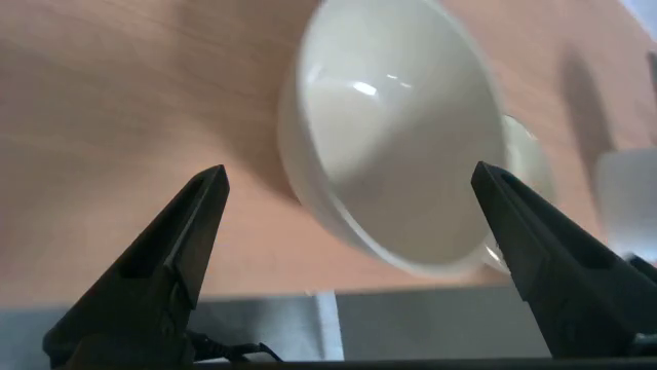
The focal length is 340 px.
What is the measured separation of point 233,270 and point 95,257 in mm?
57

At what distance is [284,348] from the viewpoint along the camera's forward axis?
982 millimetres

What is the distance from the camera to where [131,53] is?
6.10 inches

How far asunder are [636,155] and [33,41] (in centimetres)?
59.2

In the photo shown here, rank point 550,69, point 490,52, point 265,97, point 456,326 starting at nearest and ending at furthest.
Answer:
point 265,97 < point 490,52 < point 550,69 < point 456,326

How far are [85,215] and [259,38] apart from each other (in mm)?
131

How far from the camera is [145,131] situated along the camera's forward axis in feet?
0.50

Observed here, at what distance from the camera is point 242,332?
3.006ft

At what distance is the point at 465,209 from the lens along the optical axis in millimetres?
188

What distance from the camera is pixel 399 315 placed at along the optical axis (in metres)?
0.73

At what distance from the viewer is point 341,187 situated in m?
0.21

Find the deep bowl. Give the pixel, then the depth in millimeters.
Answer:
(390, 175), 218 millimeters

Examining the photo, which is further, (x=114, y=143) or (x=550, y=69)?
(x=550, y=69)

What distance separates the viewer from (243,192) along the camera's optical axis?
0.17 m

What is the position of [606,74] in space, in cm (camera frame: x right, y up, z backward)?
(52.6, 21.4, -62.8)

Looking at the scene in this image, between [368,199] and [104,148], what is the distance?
141 millimetres

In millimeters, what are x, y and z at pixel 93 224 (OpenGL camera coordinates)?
(-94, -15, -133)

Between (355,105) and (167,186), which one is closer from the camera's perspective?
(167,186)
